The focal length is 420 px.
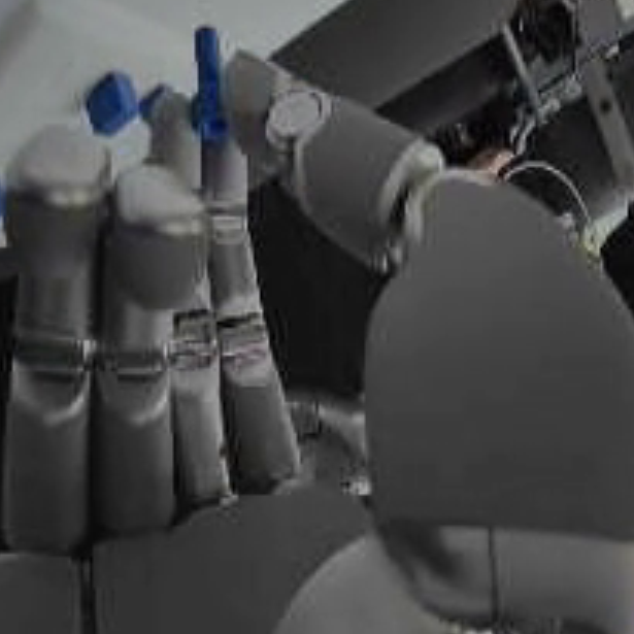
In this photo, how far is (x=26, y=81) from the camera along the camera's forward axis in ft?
0.434

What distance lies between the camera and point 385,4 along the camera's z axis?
268mm

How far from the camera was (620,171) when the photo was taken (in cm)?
99.4

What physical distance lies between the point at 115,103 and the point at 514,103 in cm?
143.4

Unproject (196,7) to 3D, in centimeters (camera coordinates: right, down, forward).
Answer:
(-5.3, -10.8, 15.6)

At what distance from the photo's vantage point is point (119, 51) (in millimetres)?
154

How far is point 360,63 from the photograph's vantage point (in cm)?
37.1

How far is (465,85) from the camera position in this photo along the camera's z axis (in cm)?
121.4

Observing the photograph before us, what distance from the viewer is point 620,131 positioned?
0.953m

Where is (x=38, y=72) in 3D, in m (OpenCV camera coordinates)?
(-0.114, -0.077, 0.133)

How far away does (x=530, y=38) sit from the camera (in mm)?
1357

